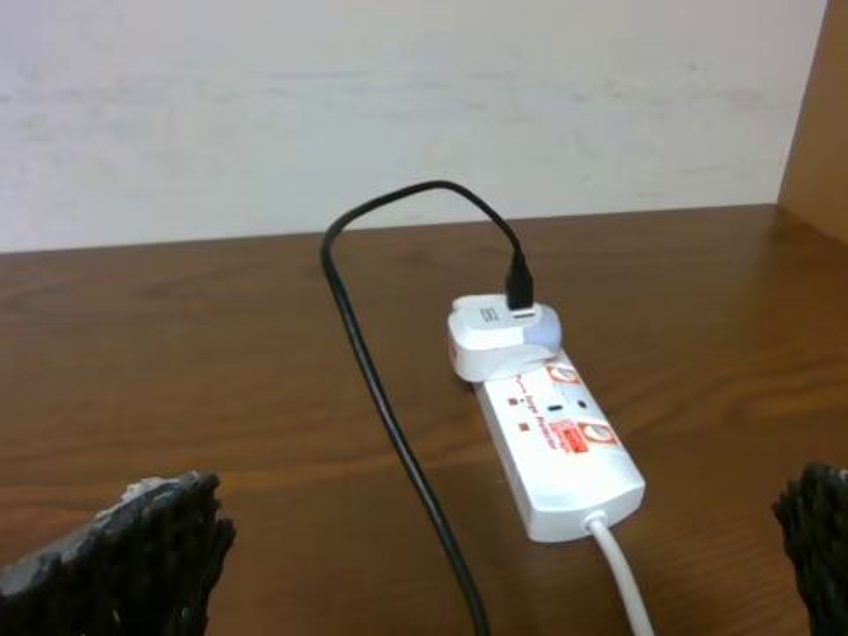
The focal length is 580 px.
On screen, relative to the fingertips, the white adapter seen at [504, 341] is higher.
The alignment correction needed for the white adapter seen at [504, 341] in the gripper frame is 7 mm to the right and 88 mm down.
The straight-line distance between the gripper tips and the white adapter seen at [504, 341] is 256 mm.
